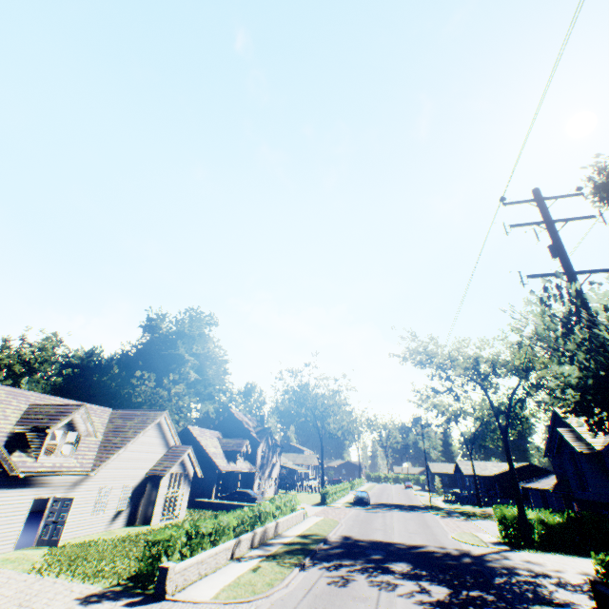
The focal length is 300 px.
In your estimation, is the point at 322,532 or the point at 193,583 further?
the point at 322,532

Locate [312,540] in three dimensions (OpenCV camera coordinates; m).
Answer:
(0.53, 15.49, 20.03)

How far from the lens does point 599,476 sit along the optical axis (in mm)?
26094

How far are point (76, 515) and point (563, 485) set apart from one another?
4271cm

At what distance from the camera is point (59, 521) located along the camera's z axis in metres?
16.3

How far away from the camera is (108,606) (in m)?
10.0

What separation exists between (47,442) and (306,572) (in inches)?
607

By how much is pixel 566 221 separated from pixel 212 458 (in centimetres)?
3637

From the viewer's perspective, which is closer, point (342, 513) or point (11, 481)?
point (11, 481)

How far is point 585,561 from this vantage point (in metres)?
19.1

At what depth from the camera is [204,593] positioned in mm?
11211

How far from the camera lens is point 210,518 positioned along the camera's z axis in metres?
16.4

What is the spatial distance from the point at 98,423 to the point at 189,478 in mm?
8851

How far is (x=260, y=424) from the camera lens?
53125mm

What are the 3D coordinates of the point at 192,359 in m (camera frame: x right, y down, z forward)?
(-23.75, 11.62, 64.69)

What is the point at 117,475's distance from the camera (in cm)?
2077

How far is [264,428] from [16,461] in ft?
112

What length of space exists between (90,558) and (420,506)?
1675 inches

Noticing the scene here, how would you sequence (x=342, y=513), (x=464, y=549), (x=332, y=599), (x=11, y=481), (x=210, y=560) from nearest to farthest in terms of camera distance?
(x=332, y=599)
(x=210, y=560)
(x=11, y=481)
(x=464, y=549)
(x=342, y=513)

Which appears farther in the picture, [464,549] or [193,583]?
[464,549]

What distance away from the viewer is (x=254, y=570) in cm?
1384

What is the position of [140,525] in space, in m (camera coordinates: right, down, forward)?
(-11.68, 15.75, 21.67)

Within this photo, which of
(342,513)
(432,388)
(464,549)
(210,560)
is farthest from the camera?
(342,513)
